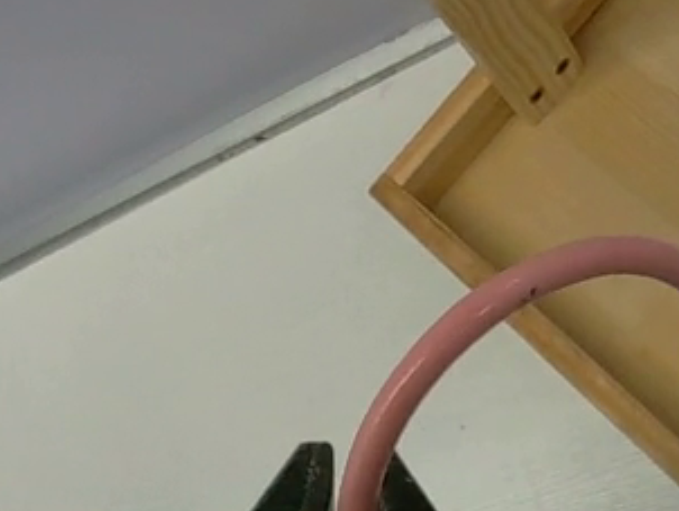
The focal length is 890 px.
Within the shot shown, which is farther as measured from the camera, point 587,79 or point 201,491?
point 201,491

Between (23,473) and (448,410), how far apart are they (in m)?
0.361

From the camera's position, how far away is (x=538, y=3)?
1.555 feet

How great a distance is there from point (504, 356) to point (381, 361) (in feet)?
0.270

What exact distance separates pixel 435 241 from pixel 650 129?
14.1cm

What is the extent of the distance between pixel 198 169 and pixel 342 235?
0.472 feet

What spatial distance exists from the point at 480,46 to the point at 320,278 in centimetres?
20.6

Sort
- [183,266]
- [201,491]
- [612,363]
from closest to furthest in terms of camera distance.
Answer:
[612,363] → [201,491] → [183,266]

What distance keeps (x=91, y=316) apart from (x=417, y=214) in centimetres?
30.4

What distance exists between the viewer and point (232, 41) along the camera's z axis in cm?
61.6

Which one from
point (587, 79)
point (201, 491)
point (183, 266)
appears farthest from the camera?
point (183, 266)

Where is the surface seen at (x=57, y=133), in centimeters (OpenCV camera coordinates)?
(-20.8, -8.8, 66.3)

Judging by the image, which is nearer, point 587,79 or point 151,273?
point 587,79

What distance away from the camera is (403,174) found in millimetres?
536

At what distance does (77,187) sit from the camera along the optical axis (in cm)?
73.1

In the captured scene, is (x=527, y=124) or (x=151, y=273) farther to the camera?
(x=151, y=273)

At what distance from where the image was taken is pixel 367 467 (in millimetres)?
118

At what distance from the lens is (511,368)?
530 mm

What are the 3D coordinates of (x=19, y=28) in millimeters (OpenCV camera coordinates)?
(-195, -137, 553)

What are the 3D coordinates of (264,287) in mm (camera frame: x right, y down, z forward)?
(-53, 23, 628)

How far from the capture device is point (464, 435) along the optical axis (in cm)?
53.3

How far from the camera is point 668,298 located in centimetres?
48.9

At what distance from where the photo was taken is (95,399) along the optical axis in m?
0.675
